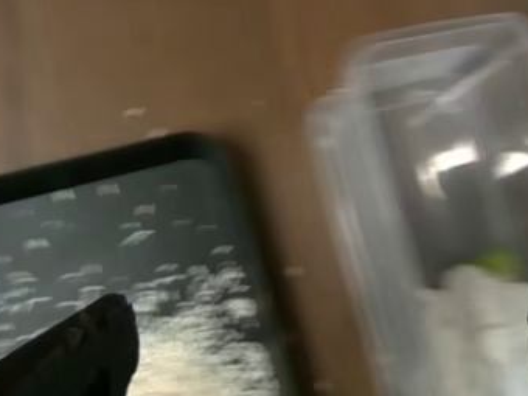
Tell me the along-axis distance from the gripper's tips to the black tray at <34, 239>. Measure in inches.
7.3 inches or so.
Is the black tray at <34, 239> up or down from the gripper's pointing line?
It's down.
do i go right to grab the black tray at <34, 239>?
no
